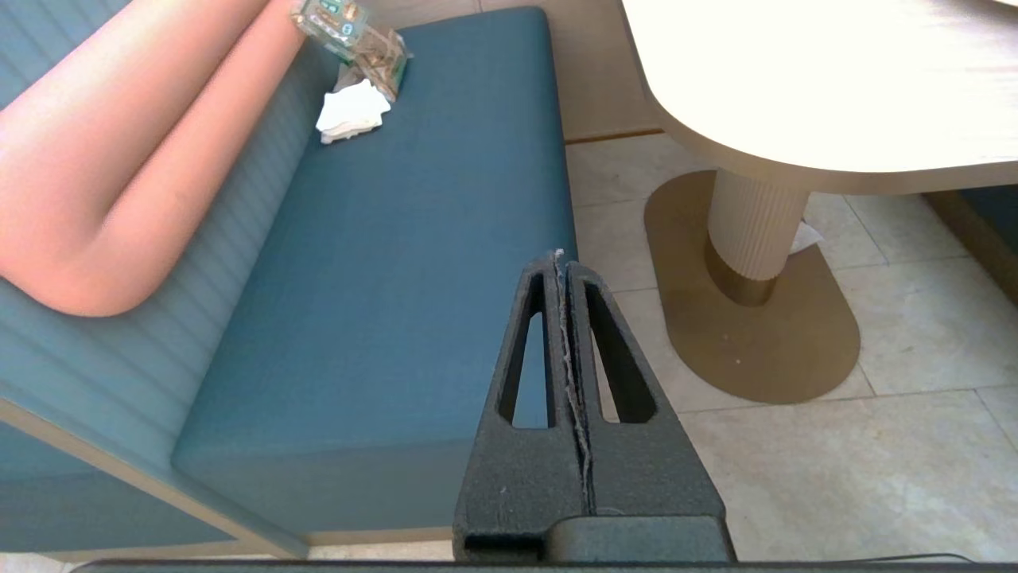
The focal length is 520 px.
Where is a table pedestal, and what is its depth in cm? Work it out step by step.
Position in the image: (758, 315)
Endpoints: (664, 317), (823, 259)
Size in the image = sqrt((823 - 664)**2 + (317 - 259)**2) = 169 px
Real size ~ 41.3 cm
Depth = focal length * real size / size in the image = 520 * 41.3 / 169 = 127.1 cm
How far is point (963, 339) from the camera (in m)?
1.066
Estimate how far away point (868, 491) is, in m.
0.898
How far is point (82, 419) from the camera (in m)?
0.543
